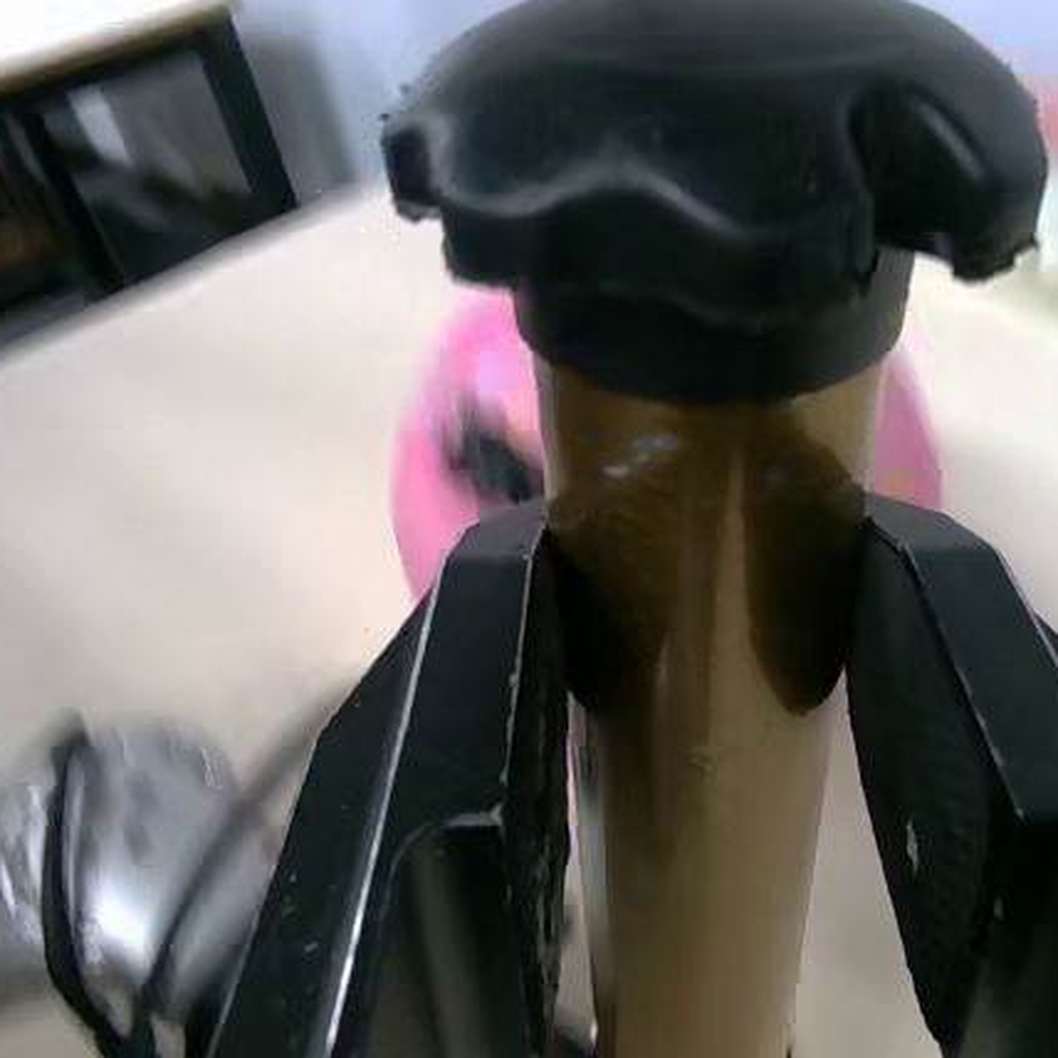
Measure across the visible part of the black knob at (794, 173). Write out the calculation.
True span ≈ 4.0 cm
Opposite edges: (437, 217), (1038, 144)
Apparent span = √((1038 - 437)² + (217 - 144)²) = 605 px
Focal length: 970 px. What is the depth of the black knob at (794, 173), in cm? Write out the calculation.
Depth = focal length · true span / apparent span = 970 · 4.0 / 605 = 6.4 cm
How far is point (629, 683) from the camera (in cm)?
8.4
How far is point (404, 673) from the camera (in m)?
0.066
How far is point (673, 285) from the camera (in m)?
0.061
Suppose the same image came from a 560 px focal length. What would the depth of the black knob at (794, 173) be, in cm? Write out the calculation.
Depth = focal length · true span / apparent span = 560 · 4.0 / 605 = 3.7 cm
